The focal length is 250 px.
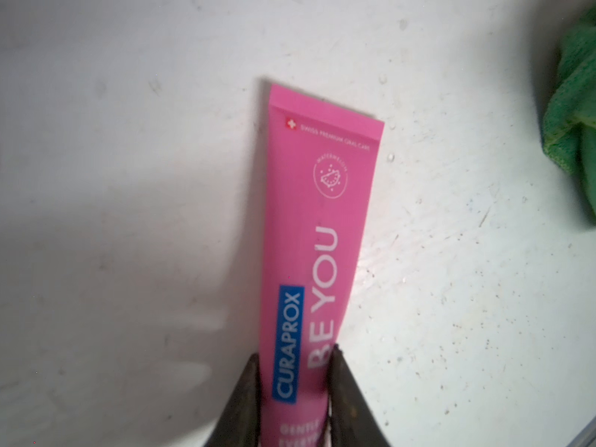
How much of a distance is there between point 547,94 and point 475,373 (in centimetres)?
14.3

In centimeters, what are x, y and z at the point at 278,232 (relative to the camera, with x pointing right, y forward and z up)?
(-0.6, 8.3, -0.3)

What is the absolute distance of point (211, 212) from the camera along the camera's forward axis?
81 millimetres

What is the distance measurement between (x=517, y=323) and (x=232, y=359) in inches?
6.44

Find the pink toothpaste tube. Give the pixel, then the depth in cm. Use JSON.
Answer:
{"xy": [322, 216], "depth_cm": 8.5}

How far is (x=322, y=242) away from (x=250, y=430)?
0.183ft

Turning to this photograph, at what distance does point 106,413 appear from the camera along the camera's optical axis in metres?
0.079

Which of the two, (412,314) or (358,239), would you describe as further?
(412,314)

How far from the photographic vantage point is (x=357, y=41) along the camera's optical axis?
8.8 centimetres

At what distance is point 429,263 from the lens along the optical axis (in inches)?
4.61

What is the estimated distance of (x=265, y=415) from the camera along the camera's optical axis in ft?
0.274

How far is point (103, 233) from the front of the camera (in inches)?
2.81

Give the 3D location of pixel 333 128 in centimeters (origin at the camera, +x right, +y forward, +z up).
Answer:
(1.2, 8.4, 3.0)

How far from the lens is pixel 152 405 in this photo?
0.277 ft

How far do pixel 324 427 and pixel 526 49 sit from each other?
17.5 centimetres

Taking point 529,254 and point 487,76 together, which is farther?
point 529,254

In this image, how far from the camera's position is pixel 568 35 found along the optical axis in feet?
0.407

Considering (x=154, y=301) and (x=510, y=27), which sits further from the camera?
(x=510, y=27)
